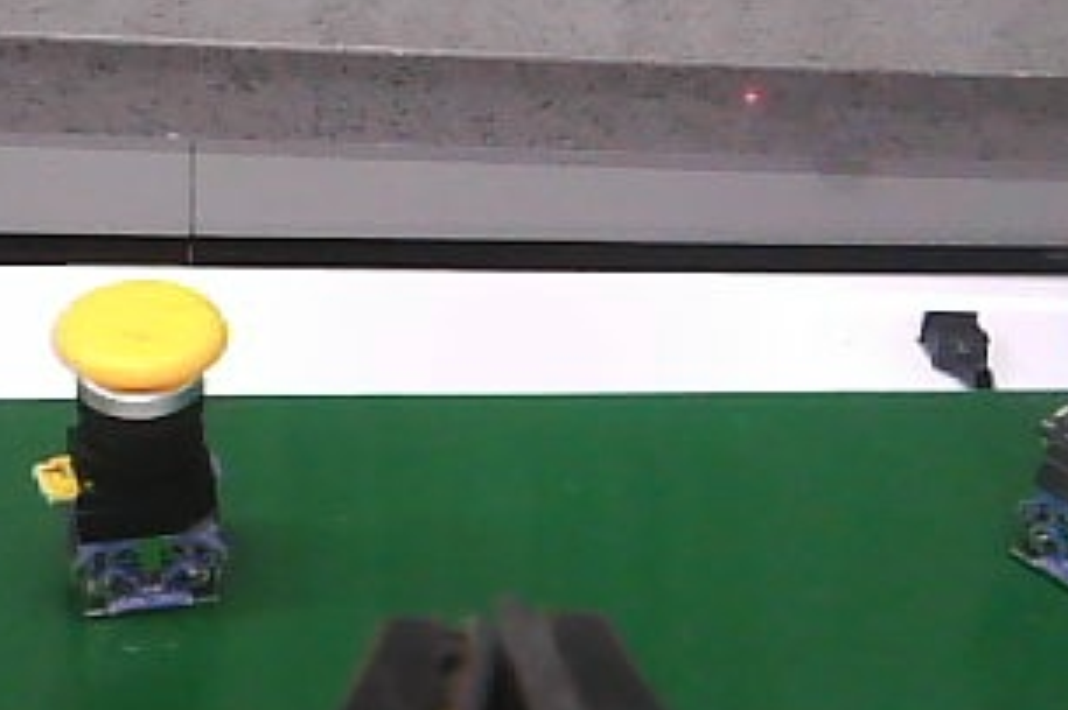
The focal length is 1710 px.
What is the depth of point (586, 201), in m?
0.68
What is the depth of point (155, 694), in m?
0.38
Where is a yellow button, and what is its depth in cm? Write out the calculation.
Location: (148, 334)
Endpoints: (54, 337), (225, 337)
Size in pixels = 225 - 54 = 171 px
Physical size ~ 3.7 cm
Distance = focal length * physical size / size in pixels = 1710 * 3.7 / 171 = 37.0 cm
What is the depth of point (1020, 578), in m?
0.44
